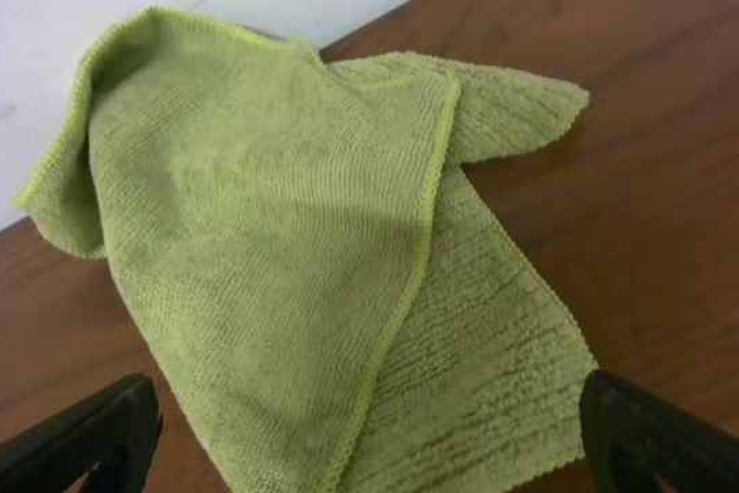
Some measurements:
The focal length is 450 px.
what's the forward distance to the green cloth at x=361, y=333 from the fingertips along the gripper's pointing direction
Answer: 58 mm
